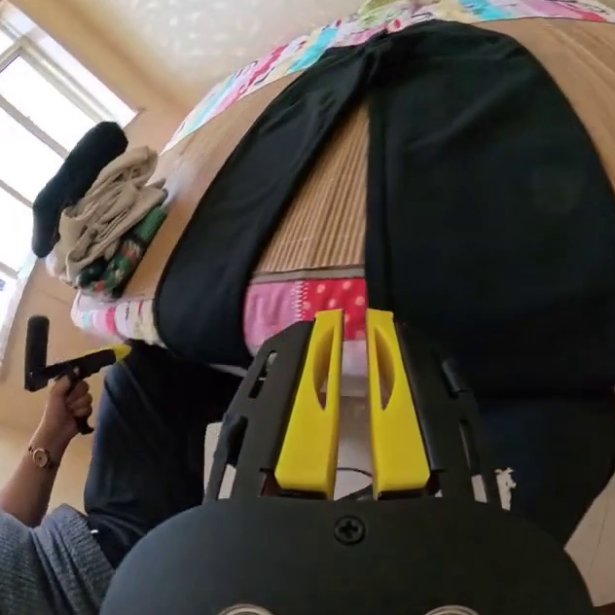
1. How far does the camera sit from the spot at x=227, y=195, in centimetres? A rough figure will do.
Roughly 47 centimetres
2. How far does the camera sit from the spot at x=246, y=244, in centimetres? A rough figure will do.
Roughly 34 centimetres
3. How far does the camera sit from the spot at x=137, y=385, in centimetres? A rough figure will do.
Roughly 45 centimetres
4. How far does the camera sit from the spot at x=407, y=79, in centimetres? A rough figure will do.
Roughly 36 centimetres
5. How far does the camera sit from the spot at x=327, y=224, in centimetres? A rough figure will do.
Roughly 29 centimetres
